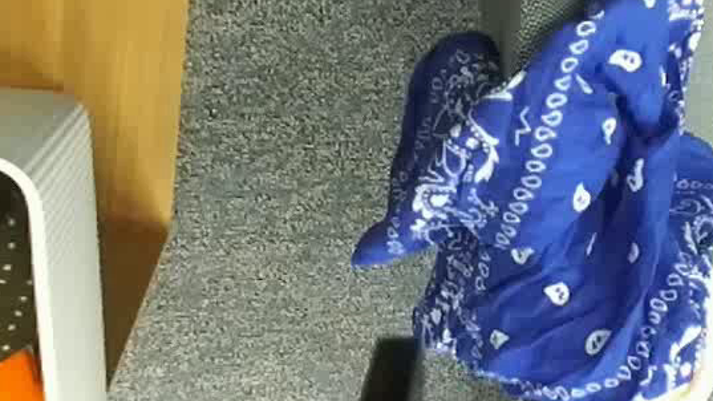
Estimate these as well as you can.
distant one of pixel <635, 230>, pixel <250, 324>: pixel <250, 324>
pixel <328, 267> depth (from camera): 1421mm
pixel <619, 280> z distance from camera: 512mm
pixel <178, 33> distance from viewpoint: 1276mm
pixel <575, 296> depth value: 522mm
pixel <20, 77> distance to camera: 635mm
